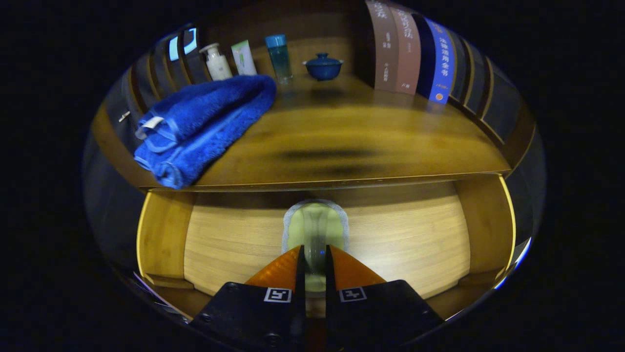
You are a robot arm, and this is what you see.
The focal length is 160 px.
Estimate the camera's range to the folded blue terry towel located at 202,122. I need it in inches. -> about 4.4in
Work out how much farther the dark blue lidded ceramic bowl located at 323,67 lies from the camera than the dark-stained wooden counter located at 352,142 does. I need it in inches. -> about 2.6in
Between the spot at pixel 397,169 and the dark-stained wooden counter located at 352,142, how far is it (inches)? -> about 1.9in
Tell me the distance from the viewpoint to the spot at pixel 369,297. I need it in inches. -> about 2.1in
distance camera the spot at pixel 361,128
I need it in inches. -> about 5.8in
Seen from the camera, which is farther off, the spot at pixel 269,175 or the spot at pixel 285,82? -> the spot at pixel 285,82
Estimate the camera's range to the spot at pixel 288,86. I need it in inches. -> about 9.5in
